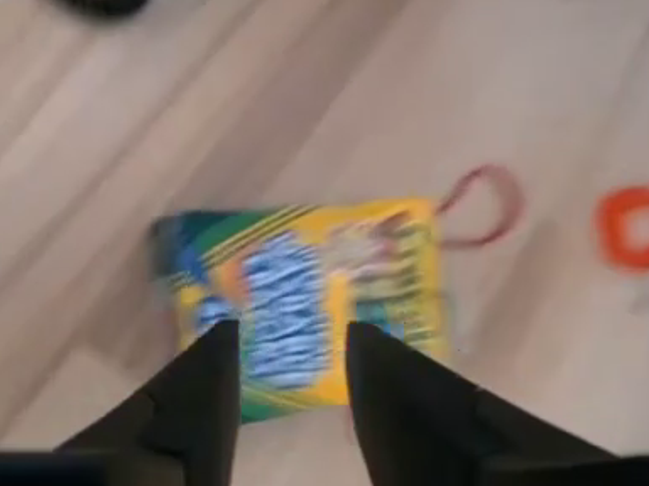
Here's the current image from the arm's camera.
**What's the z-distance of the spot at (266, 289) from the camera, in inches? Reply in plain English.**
The camera sees the spot at (266, 289) at a depth of 7.2 inches.

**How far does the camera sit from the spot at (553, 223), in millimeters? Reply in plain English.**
Relative to the camera, the spot at (553, 223) sits at a depth of 271 millimeters.

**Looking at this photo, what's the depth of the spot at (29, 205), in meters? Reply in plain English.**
Seen from the camera, the spot at (29, 205) lies at a depth of 0.175 meters.

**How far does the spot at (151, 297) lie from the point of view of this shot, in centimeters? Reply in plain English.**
In this image, the depth of the spot at (151, 297) is roughly 18.9 centimeters.

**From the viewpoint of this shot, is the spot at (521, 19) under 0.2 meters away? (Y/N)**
N

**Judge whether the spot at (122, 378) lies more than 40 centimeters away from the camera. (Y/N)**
N

